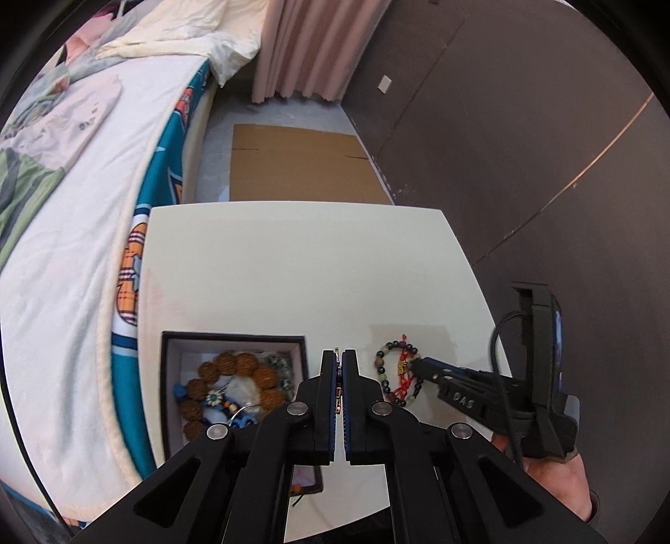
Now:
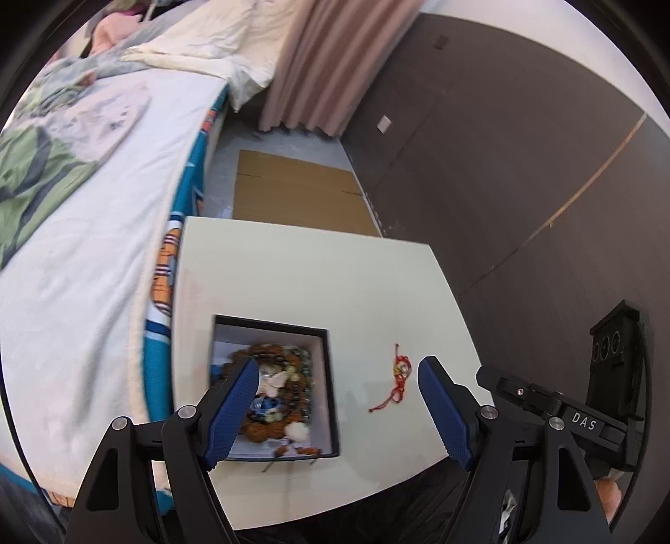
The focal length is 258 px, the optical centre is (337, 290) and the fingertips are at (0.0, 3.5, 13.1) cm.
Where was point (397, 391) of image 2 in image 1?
[399, 393]
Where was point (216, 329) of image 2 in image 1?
[167, 347]
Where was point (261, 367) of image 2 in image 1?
[232, 381]
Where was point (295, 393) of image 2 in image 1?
[271, 410]
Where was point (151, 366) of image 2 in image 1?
[121, 385]
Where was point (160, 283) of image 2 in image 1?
[124, 290]
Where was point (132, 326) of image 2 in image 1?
[99, 343]
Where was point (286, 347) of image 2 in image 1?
[261, 355]
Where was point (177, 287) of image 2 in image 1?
[141, 292]
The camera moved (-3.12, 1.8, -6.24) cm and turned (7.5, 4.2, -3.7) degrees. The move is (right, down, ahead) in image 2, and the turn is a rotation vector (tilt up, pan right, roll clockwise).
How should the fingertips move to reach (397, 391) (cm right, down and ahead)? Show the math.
Match in image 1: (399, 393)
Lens distortion: small
Without the rotation = (399, 393) rotated by (-7.5, -4.2, 3.7) degrees = (374, 436)
Disparity in y = 436 - 391 = 45 px
Pixels from centre = 436 - 290 = 146 px
Depth = (focal length · move down - pixels from centre · move ahead) / disparity = (258 · 1.8 - 146 · (-6.24)) / 45 = (464.4 - (-911.04)) / 45 = 1375.44 / 45 = 30.6 cm
Right of the camera ≈ 7.7 cm
Down from the camera ≈ 12.9 cm
Offset = (right, down, depth) - fingertips = (7.7, 12.9, 30.6) - (0.0, 3.5, 13.1) = (7.7, 9.4, 17.5) cm
Between the fingers? no
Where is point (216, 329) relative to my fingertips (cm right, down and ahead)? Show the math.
Match in image 1: (167, 347)
Lens distortion: too large to triangulate
Estimated depth ≈ 20.7 cm
Right of the camera ≈ -10.6 cm
Down from the camera ≈ 3.4 cm
Offset = (right, down, depth) - fingertips = (-10.6, 3.4, 20.7) - (0.0, 3.5, 13.1) = (-10.6, -0.1, 7.6) cm
Between the fingers? no
